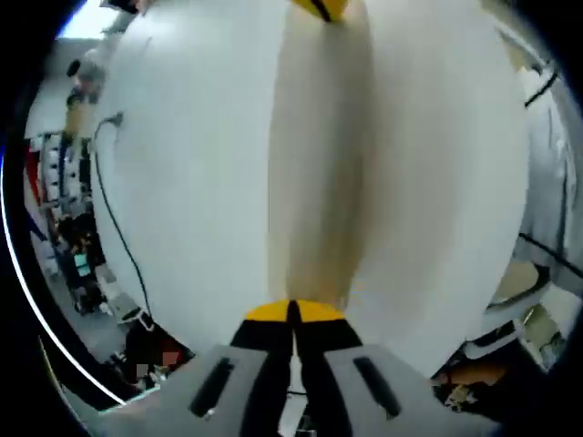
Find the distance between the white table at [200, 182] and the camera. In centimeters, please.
16.2 cm
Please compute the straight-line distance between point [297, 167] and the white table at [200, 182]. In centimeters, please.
10.0 cm
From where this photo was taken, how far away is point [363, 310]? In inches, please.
5.4 in
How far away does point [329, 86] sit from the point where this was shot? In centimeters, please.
9.9 cm
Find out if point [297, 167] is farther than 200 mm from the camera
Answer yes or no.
no
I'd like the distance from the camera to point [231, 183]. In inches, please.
5.9 in
